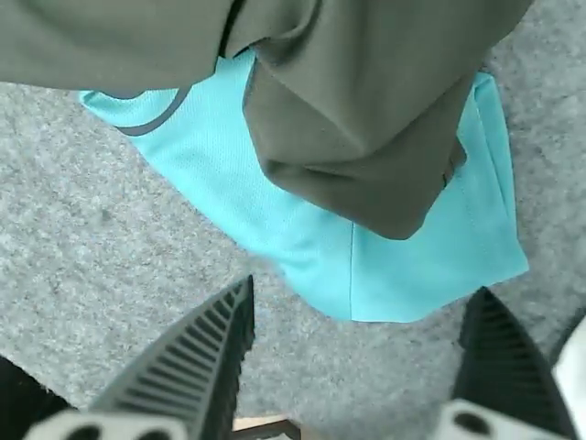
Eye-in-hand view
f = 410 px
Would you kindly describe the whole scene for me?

A dark olive piece of fabric lies crumpled over a bright turquoise one on a speckled grey, felt-like surface. Two dark, ribbed gripper fingers reach in from the bottom of the view, and part of a white object shows at the right edge.

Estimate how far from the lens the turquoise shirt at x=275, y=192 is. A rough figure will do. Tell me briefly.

Somewhere near 7 inches.

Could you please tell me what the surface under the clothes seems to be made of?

Felt-like fabric

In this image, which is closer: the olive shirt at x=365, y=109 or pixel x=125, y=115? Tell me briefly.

the olive shirt at x=365, y=109

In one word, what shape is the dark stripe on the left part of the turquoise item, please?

Curved

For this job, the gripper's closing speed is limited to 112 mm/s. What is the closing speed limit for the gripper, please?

112 mm/s

